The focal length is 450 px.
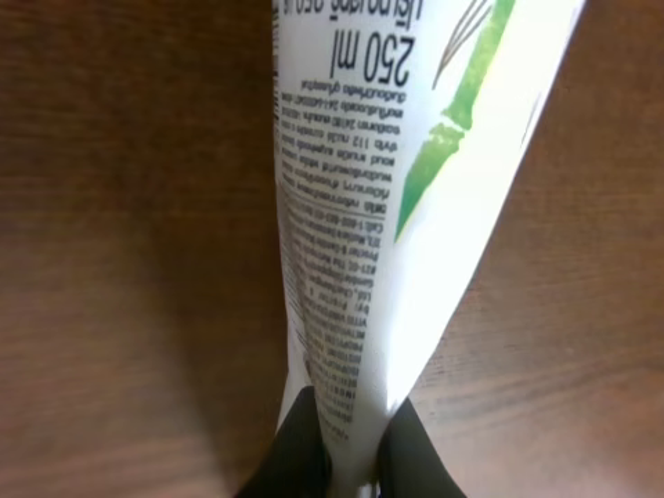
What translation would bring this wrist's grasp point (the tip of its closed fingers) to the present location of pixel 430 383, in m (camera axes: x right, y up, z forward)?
(0.034, -0.015, 0.070)

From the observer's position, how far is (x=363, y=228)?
0.237 feet

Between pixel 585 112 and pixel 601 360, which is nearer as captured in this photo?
pixel 585 112

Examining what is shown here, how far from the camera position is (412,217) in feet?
0.241

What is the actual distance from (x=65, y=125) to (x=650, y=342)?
26.6 centimetres

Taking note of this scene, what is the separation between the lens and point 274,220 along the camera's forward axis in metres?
0.118

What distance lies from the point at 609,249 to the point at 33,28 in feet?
0.661

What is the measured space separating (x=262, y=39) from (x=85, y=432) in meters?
0.108

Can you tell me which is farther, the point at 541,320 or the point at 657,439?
the point at 657,439

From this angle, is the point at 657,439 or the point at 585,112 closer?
the point at 585,112

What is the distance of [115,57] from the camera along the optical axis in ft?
0.300

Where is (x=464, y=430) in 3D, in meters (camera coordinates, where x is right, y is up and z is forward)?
(0.055, -0.075, 0.184)

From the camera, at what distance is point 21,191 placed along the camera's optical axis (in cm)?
9.3

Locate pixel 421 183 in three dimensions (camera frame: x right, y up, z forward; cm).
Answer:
(1.5, 1.1, 7.3)

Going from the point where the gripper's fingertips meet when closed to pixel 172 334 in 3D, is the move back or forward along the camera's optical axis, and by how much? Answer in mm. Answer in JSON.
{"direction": "forward", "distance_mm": 24}

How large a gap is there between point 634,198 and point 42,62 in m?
0.200

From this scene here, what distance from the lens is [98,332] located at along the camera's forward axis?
111 mm

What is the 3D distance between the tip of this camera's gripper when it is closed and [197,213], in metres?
0.057

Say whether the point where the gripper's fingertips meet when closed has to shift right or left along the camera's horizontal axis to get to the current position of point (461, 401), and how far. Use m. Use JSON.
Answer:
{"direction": "right", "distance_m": 0.049}

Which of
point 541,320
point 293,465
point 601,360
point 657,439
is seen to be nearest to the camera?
point 293,465

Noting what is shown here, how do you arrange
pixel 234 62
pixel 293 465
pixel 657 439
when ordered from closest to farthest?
pixel 293 465 < pixel 234 62 < pixel 657 439

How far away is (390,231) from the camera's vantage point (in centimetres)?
7.3

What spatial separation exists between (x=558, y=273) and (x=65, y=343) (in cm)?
16.7

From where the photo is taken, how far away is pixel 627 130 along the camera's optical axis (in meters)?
0.161

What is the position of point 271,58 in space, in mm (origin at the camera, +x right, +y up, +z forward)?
(-14, 44, 103)

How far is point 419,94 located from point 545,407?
18.9cm

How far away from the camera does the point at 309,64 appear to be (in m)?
0.069
